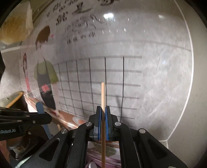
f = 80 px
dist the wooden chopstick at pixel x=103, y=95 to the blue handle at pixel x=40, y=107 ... 116 mm
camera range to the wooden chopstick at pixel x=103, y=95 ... 132 mm
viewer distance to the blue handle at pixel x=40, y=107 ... 104 mm
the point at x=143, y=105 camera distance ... 171 mm
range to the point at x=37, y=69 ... 300 mm
